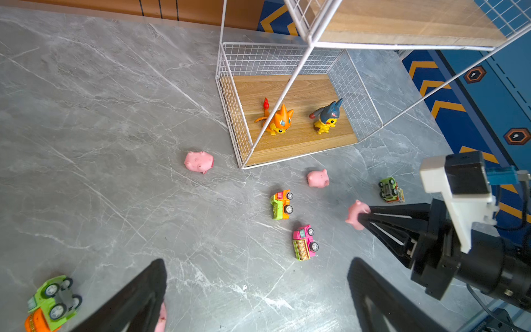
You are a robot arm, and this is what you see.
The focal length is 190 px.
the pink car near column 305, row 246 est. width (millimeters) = 33
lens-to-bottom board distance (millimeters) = 452
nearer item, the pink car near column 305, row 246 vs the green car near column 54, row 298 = green car
